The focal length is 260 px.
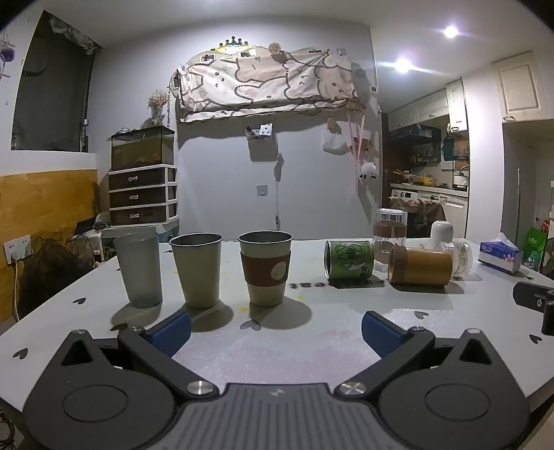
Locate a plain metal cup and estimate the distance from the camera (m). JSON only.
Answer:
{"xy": [196, 270], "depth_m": 0.358}

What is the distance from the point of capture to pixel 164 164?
107.7cm

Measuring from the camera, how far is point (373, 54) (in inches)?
43.38

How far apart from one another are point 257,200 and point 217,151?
340 millimetres

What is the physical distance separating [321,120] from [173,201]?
0.88 m

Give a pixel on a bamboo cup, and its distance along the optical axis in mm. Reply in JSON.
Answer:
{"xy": [420, 266], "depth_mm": 411}

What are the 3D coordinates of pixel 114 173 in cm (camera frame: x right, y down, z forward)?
(-79.4, -39.1, 104.8)

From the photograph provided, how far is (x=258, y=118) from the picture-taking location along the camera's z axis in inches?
47.54

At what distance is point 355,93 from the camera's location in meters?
1.12

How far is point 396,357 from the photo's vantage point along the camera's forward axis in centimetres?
7.5

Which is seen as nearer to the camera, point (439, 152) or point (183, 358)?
point (183, 358)

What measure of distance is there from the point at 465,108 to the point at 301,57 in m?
1.53

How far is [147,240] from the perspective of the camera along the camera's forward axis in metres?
0.35

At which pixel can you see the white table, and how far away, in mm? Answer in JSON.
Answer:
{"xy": [277, 349], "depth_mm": 285}

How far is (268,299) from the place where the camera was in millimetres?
384

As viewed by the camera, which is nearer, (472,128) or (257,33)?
(257,33)

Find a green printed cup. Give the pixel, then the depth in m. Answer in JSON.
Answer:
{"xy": [349, 259], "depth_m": 0.448}

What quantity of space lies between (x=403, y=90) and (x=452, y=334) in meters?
2.75

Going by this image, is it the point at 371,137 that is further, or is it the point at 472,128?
the point at 472,128

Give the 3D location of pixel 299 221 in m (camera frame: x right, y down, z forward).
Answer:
(0.126, -0.169, 1.380)

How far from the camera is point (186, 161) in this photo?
49.74 inches

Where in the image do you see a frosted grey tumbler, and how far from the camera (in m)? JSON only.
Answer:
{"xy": [139, 270], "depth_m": 0.355}

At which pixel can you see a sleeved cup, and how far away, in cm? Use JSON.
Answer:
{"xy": [265, 268], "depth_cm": 36.1}
